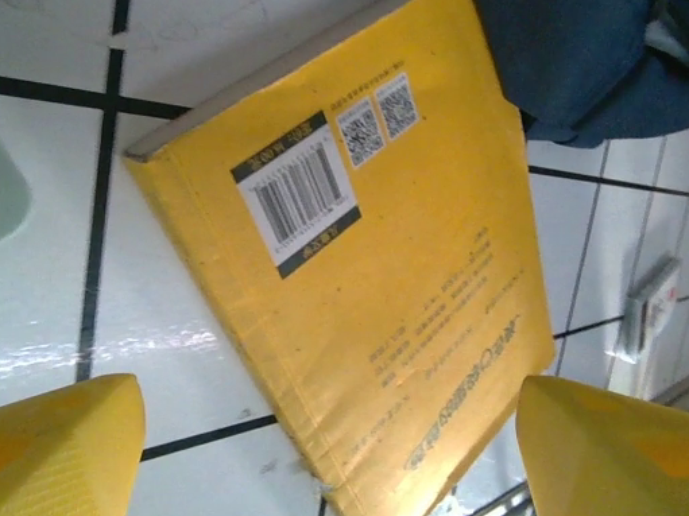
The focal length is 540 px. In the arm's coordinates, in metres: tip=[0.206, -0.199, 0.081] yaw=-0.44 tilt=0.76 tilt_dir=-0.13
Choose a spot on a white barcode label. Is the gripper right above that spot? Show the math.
White barcode label: at (293, 200)
Where the gripper would land: (151, 282)
Gap right in the image ≈ 0.038 m
Gap up in the image ≈ 0.020 m
Image right, in the arm's axes = (cos(yaw), sin(yaw)) = (cos(-0.44), sin(-0.44)) = (0.905, -0.426)
Image up, in the arm's axes = (-sin(yaw), cos(yaw)) = (0.426, 0.905)
Move = gap right × image right + gap up × image up = 0.038 × (0.905, -0.426) + 0.020 × (0.426, 0.905) = (0.043, 0.002) m
New position = tip + move = (0.206, -0.199) + (0.043, 0.002) = (0.249, -0.197) m
Distance to move = √(0.043² + 0.002²) = 0.043 m
Lined up (within 0.02 m)? 0.043 ≥ 0.02, so no
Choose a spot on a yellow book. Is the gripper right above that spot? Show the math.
Yellow book: at (349, 283)
Where the gripper would land: (151, 282)
Gap right in the image ≈ 0.061 m
Gap up in the image ≈ -0.012 m
Image right, in the arm's axes = (cos(yaw), sin(yaw)) = (cos(-0.44), sin(-0.44)) = (0.905, -0.426)
Image up, in the arm's axes = (-sin(yaw), cos(yaw)) = (0.426, 0.905)
Move = gap right × image right + gap up × image up = 0.061 × (0.905, -0.426) + (-0.012) × (0.426, 0.905) = (0.050, -0.037) m
New position = tip + move = (0.206, -0.199) + (0.050, -0.037) = (0.256, -0.236) m
Distance to move = √(0.050² + (-0.037)²) = 0.062 m
Lined up (within 0.02 m)? 0.062 ≥ 0.02, so no
